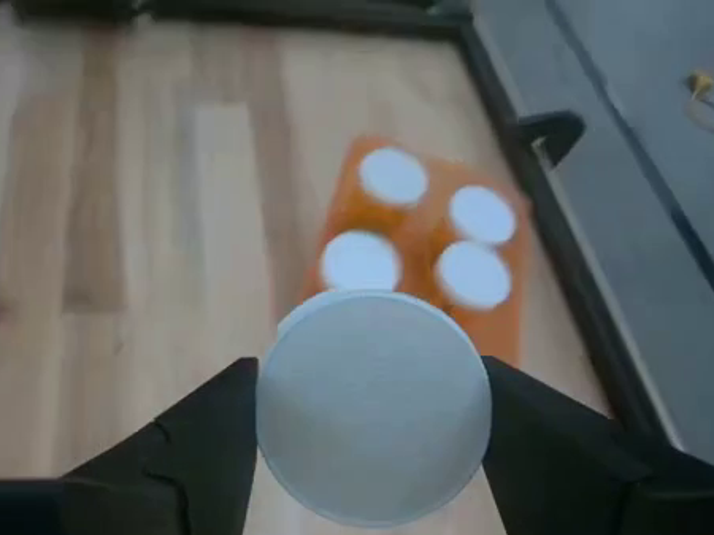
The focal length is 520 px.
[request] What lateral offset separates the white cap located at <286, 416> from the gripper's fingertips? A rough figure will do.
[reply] Left by 16 mm
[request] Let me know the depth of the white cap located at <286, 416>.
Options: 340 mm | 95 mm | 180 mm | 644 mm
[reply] 95 mm
